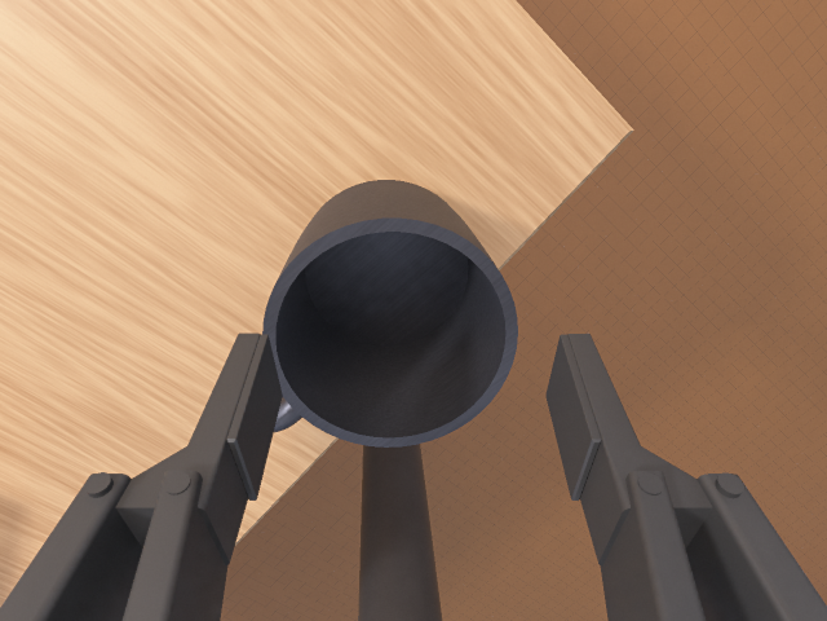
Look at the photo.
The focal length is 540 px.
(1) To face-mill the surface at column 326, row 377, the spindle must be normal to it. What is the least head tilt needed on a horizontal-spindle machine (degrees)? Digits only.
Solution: 1
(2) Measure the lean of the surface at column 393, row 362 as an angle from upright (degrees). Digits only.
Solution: 2
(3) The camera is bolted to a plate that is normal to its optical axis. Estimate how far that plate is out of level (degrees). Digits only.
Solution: 24
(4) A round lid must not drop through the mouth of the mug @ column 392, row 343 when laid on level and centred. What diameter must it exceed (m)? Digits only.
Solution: 0.072
